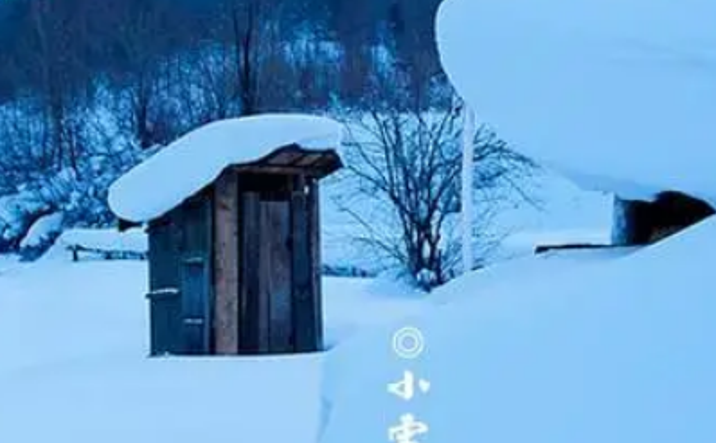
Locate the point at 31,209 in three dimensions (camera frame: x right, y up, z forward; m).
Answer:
(-5.88, 0.21, 19.26)

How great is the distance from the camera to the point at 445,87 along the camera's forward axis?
64.3ft

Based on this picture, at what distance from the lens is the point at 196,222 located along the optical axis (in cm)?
926

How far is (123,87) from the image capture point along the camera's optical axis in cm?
2488

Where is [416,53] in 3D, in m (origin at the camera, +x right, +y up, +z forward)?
(1.04, 3.01, 19.27)

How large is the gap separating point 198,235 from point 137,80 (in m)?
15.1

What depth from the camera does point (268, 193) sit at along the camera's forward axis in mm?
9502

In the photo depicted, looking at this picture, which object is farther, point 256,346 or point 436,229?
point 436,229

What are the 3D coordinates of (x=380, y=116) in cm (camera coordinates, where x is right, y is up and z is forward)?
(35, 163, 1662)

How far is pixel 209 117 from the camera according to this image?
1962 cm

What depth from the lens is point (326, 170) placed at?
9699 mm

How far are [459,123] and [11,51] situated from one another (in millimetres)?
18937

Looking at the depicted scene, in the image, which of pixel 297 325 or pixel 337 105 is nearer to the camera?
pixel 297 325

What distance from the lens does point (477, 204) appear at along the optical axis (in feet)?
61.8

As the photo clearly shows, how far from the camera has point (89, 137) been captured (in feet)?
75.9

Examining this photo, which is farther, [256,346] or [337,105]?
[337,105]

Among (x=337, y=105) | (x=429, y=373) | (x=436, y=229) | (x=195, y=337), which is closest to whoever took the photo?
(x=429, y=373)

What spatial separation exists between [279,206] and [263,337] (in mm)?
1163

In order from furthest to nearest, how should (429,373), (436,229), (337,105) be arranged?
1. (337,105)
2. (436,229)
3. (429,373)

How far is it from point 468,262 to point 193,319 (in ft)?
12.7

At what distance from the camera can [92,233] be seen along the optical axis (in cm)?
1678

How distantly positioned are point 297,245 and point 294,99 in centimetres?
1120

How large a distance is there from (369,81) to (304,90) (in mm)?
2694
